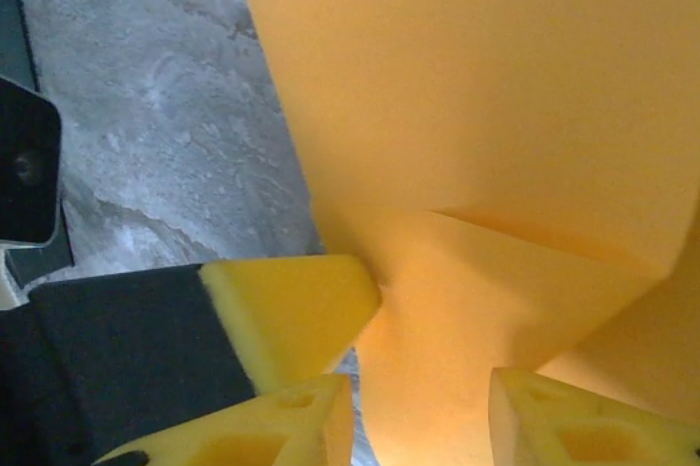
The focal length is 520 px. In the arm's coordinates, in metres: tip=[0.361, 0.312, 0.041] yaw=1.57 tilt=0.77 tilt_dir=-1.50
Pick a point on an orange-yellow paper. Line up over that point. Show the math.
Orange-yellow paper: pixel (496, 51)
Where the gripper would land: (500, 329)
Gap right in the picture ≈ -0.003 m
Gap up in the picture ≈ 0.057 m
Picture right, in the arm's axes = (cos(yaw), sin(yaw)) = (cos(1.57), sin(1.57)) = (0.001, 1.000)
Picture up, in the arm's axes = (-sin(yaw), cos(yaw)) = (-1.000, 0.001)
Move = gap right * picture right + gap up * picture up = -0.003 * (0.001, 1.000) + 0.057 * (-1.000, 0.001) = (-0.057, -0.003) m
Goal = tip + move = (0.361, 0.312) + (-0.057, -0.003) = (0.304, 0.309) m
Distance to move = sqrt((-0.057)^2 + (-0.003)^2) = 0.057 m
Lined up before moving (within 0.02 m)? 0.057 >= 0.02, so no
